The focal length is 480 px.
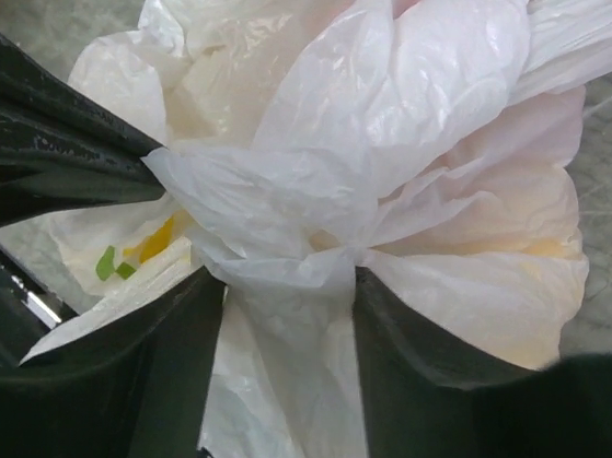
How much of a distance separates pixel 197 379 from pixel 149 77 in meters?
0.105

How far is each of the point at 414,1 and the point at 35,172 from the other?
112 mm

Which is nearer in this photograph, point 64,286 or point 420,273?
point 420,273

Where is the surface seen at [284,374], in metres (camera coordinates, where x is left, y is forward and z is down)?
(0.007, 0.150, 0.046)

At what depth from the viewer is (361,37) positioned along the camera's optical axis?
0.407ft

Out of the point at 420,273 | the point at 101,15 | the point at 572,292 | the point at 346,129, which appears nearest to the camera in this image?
the point at 346,129

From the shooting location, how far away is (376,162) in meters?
0.118

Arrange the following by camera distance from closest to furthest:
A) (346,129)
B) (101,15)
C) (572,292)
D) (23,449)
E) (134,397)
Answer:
(23,449) → (134,397) → (346,129) → (572,292) → (101,15)

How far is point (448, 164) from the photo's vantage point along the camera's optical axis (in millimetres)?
144

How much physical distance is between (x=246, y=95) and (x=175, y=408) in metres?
0.116

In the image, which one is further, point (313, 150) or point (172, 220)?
point (172, 220)

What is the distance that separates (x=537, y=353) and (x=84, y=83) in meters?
0.185

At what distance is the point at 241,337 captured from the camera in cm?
15.0

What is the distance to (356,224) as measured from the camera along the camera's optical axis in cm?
12.5

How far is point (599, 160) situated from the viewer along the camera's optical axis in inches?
8.77

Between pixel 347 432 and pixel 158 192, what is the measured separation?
0.093 m

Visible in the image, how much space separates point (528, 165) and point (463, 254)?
40 millimetres

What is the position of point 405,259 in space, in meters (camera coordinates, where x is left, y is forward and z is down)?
(-0.031, 0.146, 0.009)

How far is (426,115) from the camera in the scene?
4.67 inches

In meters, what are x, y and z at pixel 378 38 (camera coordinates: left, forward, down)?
(-0.019, 0.123, -0.050)

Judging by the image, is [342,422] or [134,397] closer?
[134,397]

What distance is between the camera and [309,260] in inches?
4.87

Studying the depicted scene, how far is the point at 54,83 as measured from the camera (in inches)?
3.66
